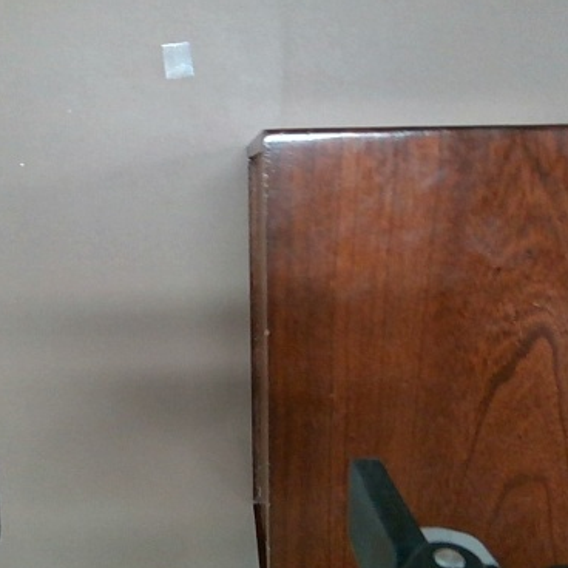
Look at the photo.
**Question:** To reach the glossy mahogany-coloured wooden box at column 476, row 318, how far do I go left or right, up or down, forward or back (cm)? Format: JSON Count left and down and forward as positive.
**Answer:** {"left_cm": -15.9, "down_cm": -0.7, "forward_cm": 17.4}

